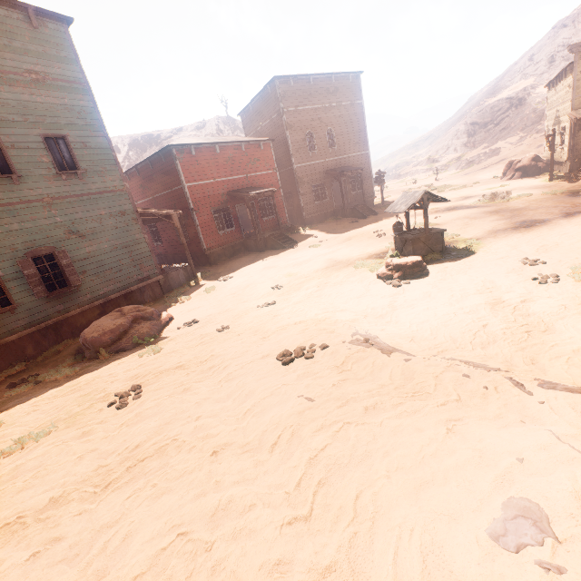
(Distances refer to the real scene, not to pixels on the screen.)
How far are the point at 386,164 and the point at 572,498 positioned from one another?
280ft

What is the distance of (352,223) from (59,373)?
19.1m

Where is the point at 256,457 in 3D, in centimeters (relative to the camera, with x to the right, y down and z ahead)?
(-28, 139, 243)

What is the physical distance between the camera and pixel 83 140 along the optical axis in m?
11.3

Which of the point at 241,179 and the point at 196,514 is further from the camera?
the point at 241,179

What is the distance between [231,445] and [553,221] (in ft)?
48.0

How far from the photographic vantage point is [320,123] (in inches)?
926

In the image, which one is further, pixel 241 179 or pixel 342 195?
pixel 342 195

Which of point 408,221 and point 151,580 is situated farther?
point 408,221

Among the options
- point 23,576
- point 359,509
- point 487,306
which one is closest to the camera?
point 359,509

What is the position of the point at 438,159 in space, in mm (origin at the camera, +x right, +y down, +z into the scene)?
(28390, -25245, 55906)

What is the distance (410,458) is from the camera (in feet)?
6.02

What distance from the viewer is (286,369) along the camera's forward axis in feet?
14.2

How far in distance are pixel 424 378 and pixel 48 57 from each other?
1557cm

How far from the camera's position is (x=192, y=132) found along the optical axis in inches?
2397

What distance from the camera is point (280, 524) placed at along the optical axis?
1.72 m

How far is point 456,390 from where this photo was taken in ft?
7.94

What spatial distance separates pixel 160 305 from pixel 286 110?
58.4 feet

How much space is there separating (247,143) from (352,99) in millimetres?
11142

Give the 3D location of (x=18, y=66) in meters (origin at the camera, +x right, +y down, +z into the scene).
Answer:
(-9.13, -7.51, 9.75)

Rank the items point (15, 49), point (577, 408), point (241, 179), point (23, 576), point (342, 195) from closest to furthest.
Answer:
point (577, 408), point (23, 576), point (15, 49), point (241, 179), point (342, 195)

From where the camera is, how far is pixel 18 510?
9.16 ft

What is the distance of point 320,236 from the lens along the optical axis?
19.5m
